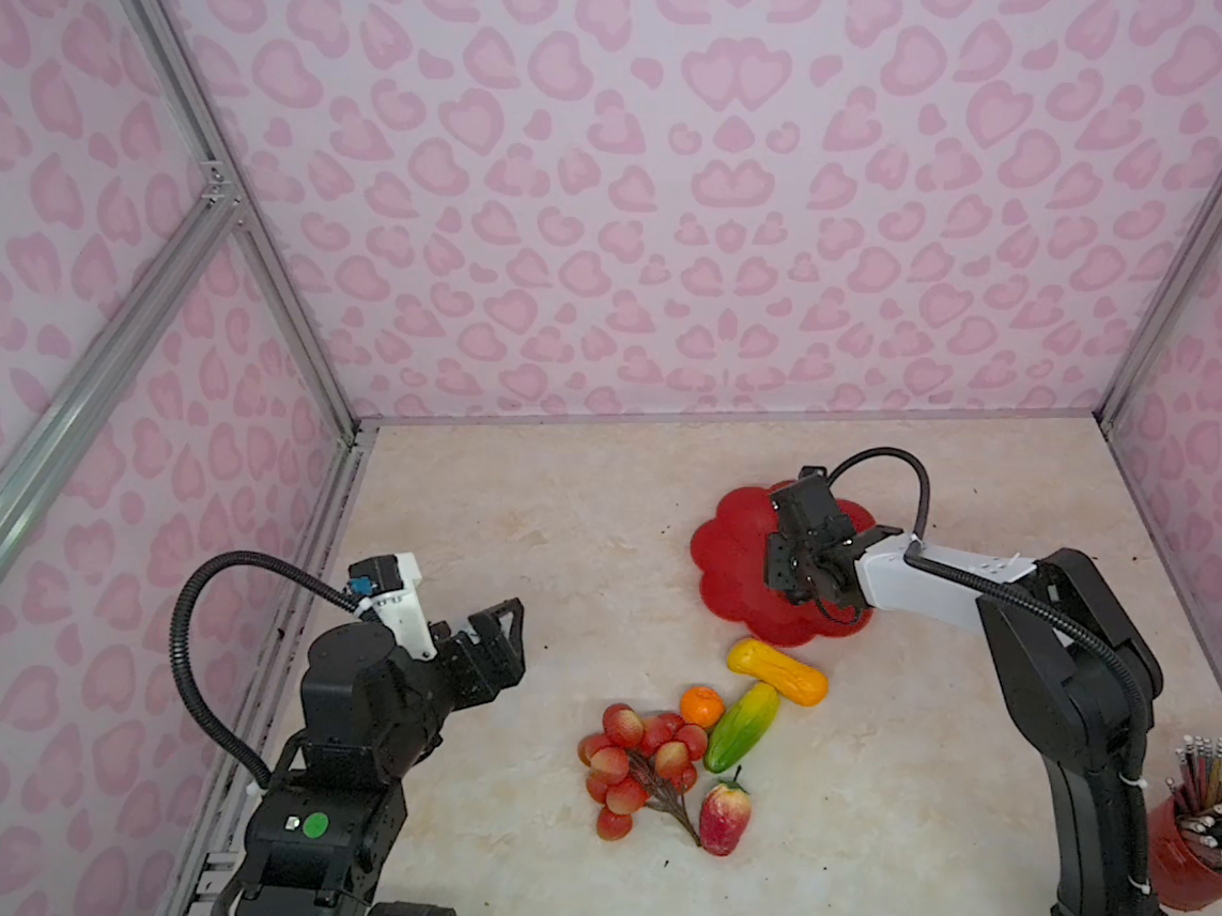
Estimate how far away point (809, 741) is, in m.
0.91
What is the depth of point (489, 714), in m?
0.93
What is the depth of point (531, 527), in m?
1.11
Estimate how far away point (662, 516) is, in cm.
111.7
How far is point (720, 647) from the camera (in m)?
0.98
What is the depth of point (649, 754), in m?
0.85
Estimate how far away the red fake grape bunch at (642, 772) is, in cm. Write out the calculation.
Endpoints: (589, 772), (696, 772)
Real size ~ 11.5 cm
Size in the image = 696 - 589 = 107 px
Focal length ~ 800 px
Distance = focal length * real size / size in the image = 800 * 11.5 / 107 = 86.0 cm
